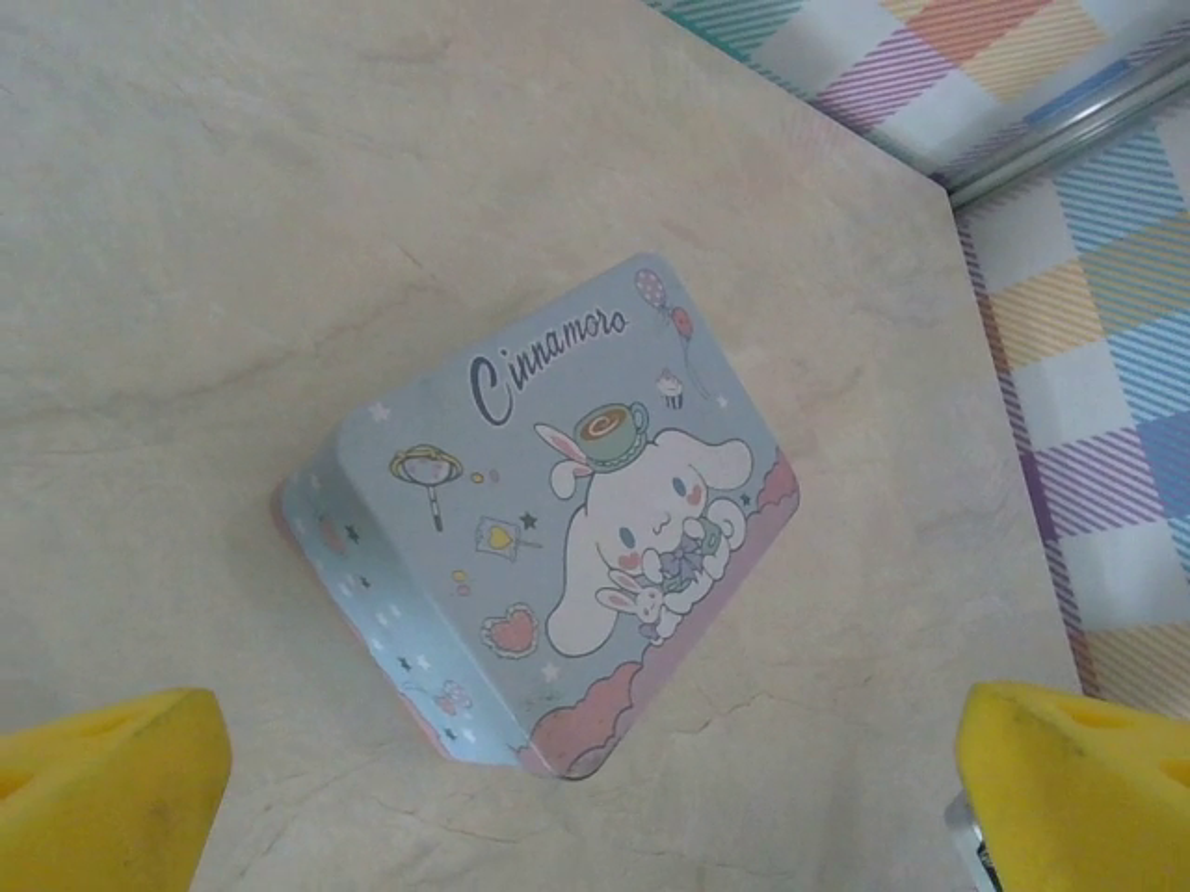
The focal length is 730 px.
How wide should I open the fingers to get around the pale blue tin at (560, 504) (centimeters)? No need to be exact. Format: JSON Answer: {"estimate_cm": 13}
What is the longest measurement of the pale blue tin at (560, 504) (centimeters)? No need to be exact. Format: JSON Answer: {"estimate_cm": 18}
